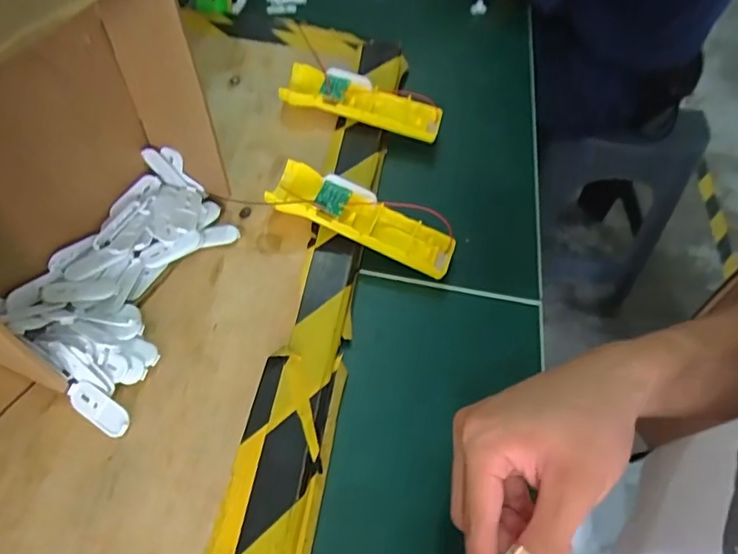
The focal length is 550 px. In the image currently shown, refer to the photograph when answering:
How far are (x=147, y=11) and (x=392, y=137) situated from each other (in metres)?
0.269

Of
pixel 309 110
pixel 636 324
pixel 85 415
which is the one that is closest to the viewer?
pixel 85 415

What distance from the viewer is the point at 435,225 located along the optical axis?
18.40 inches

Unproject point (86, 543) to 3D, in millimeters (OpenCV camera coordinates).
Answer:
(-163, 154, 316)

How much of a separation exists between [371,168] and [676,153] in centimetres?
91.8

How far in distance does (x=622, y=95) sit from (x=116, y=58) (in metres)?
0.912

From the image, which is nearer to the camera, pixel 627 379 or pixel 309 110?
pixel 627 379

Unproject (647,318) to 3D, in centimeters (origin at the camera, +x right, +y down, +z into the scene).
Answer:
(72.5, 10.7, 142.7)

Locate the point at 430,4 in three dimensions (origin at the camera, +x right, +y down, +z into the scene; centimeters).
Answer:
(8.7, -38.3, 77.0)

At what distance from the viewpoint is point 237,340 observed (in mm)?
399

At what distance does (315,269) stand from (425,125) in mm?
200

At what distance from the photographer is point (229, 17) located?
63.6 centimetres

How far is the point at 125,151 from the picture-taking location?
449 mm

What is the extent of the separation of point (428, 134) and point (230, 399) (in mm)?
326

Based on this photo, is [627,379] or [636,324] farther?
[636,324]

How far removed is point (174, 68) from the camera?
381mm

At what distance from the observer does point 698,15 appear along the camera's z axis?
0.892 meters

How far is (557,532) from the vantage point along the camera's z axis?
0.857ft

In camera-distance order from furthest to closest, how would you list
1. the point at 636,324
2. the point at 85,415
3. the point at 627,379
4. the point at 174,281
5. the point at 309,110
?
the point at 636,324, the point at 309,110, the point at 174,281, the point at 85,415, the point at 627,379

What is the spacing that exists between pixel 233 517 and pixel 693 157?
1.253 metres

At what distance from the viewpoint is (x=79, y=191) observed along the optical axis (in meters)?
0.469

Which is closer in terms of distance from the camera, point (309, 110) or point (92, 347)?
point (92, 347)

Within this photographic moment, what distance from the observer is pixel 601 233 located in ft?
5.381
